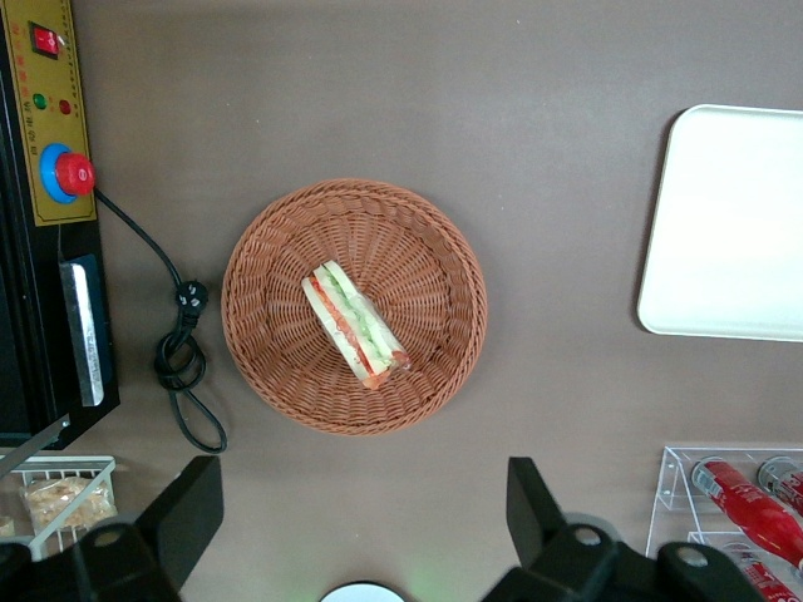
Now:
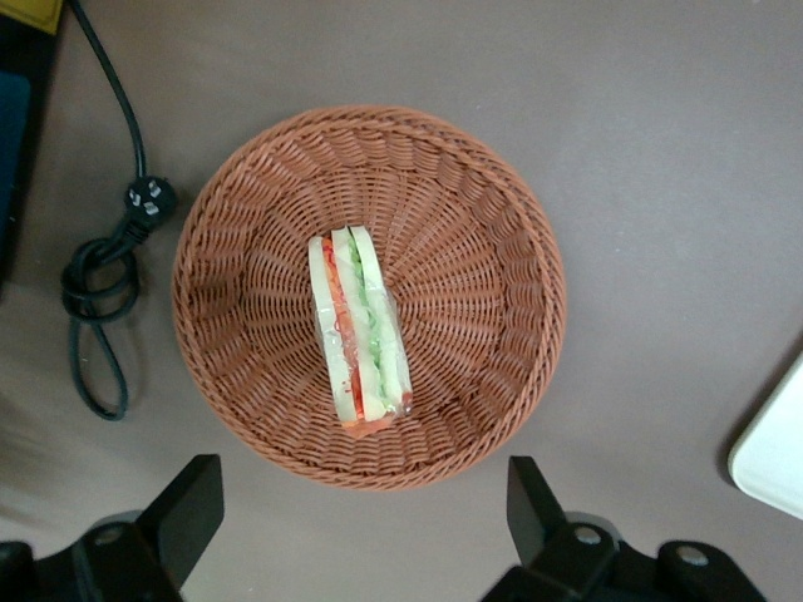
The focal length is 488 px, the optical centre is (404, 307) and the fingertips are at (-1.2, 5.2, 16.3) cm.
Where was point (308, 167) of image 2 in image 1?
[282, 237]
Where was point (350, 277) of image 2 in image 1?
[335, 295]
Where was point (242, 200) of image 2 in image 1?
[250, 274]
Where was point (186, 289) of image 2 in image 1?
[237, 343]
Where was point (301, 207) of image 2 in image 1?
[288, 263]
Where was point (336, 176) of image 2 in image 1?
[302, 234]
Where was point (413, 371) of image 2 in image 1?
[402, 339]
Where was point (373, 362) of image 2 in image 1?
[367, 340]
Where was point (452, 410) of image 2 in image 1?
[438, 355]
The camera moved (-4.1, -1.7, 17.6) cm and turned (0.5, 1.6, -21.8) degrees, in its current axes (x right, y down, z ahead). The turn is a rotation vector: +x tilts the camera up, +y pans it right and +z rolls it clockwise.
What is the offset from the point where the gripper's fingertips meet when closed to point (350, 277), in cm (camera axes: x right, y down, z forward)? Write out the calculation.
Match in image 1: (335, 295)
Lens distortion: small
Corrected for the turn = (335, 295) rotated by (-0.5, -1.6, 21.8) degrees = (330, 272)
Disparity in x = 330 − 350 = -20 px
Pixels from centre = 330 − 404 = -74 px
Depth = (focal length × move right − pixels from centre × move ahead) / disparity = (488 × (-4.1) − (-74) × 17.6) / (-20) = (-2000.8 − (-1302.4)) / (-20) = -698.4 / (-20) = 34.9 cm
Right of the camera = (x − centre x) × depth / focal length = (350 − 404) × 34.9 / 488 = -3.9 cm
Down from the camera = (y − centre y) × depth / focal length = (277 − 307) × 34.9 / 488 = -2.1 cm
Offset = (right, down, depth) − fingertips = (-3.9, -2.1, 34.9) − (-1.2, 5.2, 16.3) = (-2.7, -7.3, 18.6) cm
Would the fingertips close on that exact spot? no
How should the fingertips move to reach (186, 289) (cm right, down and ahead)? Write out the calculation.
Match in image 1: (237, 343)
Lens distortion: small
Corrected for the turn = (237, 343) rotated by (-0.5, -1.6, 21.8) degrees = (220, 280)
Disparity in x = 220 − 186 = 34 px
Pixels from centre = 220 − 404 = -184 px
Depth = (focal length × move right − pixels from centre × move ahead) / disparity = (488 × (-4.1) − (-184) × 17.6) / 34 = (-2000.8 − (-3238.4)) / 34 = 1237.6 / 34 = 36.4 cm
Right of the camera = (x − centre x) × depth / focal length = (186 − 404) × 36.4 / 488 = -16.3 cm
Down from the camera = (y − centre y) × depth / focal length = (289 − 307) × 36.4 / 488 = -1.3 cm
Offset = (right, down, depth) − fingertips = (-16.3, -1.3, 36.4) − (-1.2, 5.2, 16.3) = (-15.1, -6.5, 20.1) cm
Would the fingertips close on that exact spot? no
